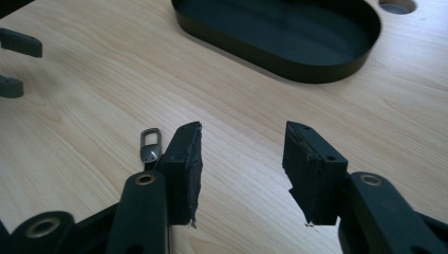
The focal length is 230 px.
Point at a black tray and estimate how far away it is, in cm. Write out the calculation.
Position in the image: (305, 39)
Edge pixels: (207, 41), (374, 41)
Apparent size = 374 − 207 = 167 px
True size ≈ 21.3 cm
Depth = focal length × true size ÷ apparent size = 230 × 21.3 ÷ 167 = 29.3 cm
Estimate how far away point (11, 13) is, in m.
0.438
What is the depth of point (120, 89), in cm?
29.3
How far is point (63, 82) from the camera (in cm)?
31.0
